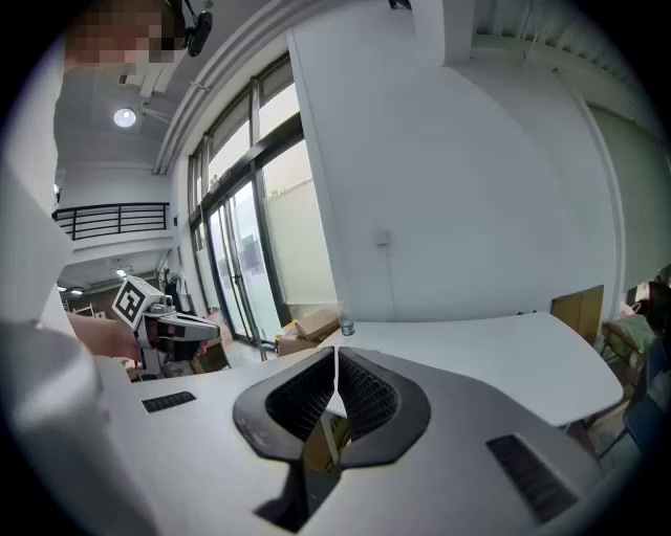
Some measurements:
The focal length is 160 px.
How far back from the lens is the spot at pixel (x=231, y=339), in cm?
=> Approximately 242.9 centimeters.
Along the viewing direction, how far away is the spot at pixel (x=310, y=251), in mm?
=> Approximately 1483 millimeters.
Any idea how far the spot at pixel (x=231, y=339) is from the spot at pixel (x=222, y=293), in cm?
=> Approximately 85.2 centimeters.
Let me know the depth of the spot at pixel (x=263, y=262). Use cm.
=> Approximately 176.3 centimeters.
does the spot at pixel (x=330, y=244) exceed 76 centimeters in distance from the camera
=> Yes.
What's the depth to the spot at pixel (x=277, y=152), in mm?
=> Approximately 1499 millimeters.
